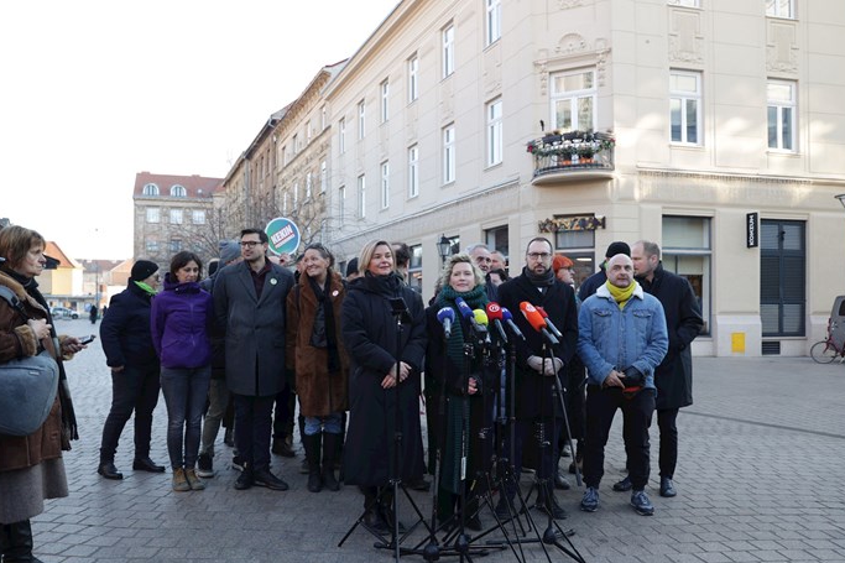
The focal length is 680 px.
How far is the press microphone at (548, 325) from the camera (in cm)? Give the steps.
Edges: (535, 306), (560, 339)
Physical span parallel to the image plane ≈ 26.3 cm
Span in pixels = √((560 − 535)² + (339 − 306)²) = 41 px
Depth = focal length × physical span ÷ span in pixels = 680 × 26.3 ÷ 41 = 436.2 cm
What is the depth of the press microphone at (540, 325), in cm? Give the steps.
Edges: (524, 301), (557, 344)
Physical span parallel to the image plane ≈ 33.5 cm
Span in pixels = √((557 − 524)² + (344 − 301)²) = 54 px
Depth = focal length × physical span ÷ span in pixels = 680 × 33.5 ÷ 54 = 421.9 cm
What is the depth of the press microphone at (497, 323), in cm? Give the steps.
Edges: (491, 301), (503, 344)
Physical span parallel to the image plane ≈ 27.8 cm
Span in pixels = √((503 − 491)² + (344 − 301)²) = 45 px
Depth = focal length × physical span ÷ span in pixels = 680 × 27.8 ÷ 45 = 420.1 cm
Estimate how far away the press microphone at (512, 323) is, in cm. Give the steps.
Edges: (502, 306), (521, 340)
Physical span parallel to the image plane ≈ 24.0 cm
Span in pixels = √((521 − 502)² + (340 − 306)²) = 39 px
Depth = focal length × physical span ÷ span in pixels = 680 × 24.0 ÷ 39 = 418.5 cm
